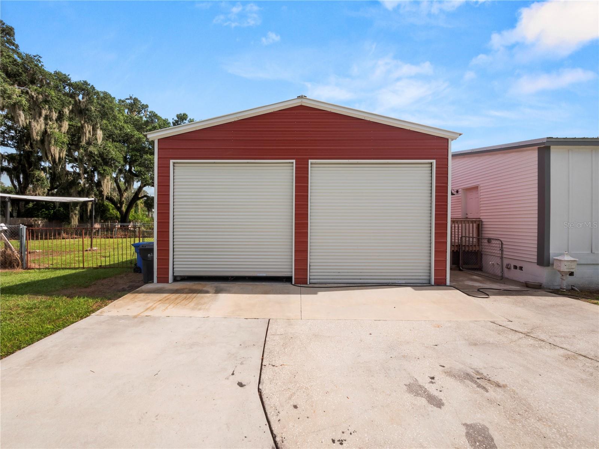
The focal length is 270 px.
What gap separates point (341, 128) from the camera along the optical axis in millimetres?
6480

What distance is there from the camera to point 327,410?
2350 millimetres

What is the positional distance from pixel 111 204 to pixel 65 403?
33125 millimetres

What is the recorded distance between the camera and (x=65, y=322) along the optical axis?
4.17m

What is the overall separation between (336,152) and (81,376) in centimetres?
588

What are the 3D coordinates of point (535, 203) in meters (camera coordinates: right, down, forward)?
(6.13, -0.54, 6.97)

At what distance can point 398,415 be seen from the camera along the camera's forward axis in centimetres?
230

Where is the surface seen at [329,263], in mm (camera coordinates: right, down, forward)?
(733, 963, 6598)

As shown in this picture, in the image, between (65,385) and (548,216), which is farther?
(548,216)

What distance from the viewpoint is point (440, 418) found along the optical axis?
2258 millimetres

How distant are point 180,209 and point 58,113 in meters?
19.8

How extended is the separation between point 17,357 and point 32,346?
0.31 metres

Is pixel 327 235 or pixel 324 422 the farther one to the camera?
pixel 327 235

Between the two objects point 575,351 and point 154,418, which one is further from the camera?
point 575,351

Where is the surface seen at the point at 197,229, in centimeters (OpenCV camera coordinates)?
(-252, 12, 661)

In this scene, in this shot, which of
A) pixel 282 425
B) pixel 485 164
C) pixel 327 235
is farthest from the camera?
pixel 485 164

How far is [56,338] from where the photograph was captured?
11.9ft

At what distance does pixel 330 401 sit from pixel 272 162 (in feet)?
17.1

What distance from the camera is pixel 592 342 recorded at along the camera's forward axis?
3.78 m

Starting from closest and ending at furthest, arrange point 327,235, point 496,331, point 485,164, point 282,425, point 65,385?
point 282,425, point 65,385, point 496,331, point 327,235, point 485,164

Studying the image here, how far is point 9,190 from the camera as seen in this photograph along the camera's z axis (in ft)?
101

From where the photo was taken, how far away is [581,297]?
5977mm

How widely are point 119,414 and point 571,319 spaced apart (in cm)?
664
